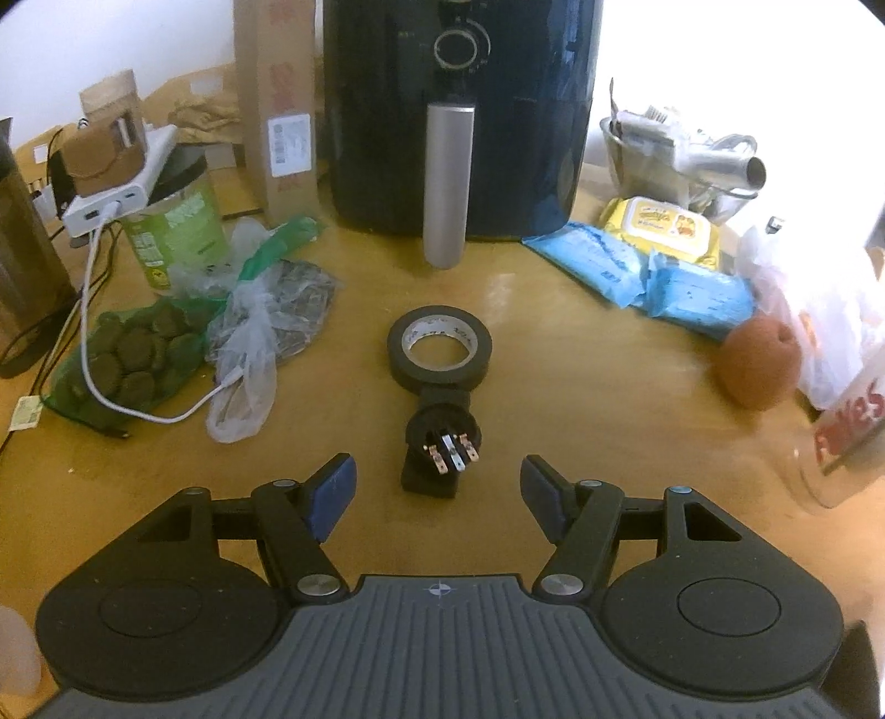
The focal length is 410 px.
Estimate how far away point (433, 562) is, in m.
0.207
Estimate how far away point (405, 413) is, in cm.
26.6
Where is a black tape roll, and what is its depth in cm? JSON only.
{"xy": [419, 323], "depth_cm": 29.5}
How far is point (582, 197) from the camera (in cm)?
46.8
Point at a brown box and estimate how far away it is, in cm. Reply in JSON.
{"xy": [284, 113], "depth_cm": 29.9}
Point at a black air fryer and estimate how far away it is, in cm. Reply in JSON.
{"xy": [422, 78], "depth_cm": 25.1}
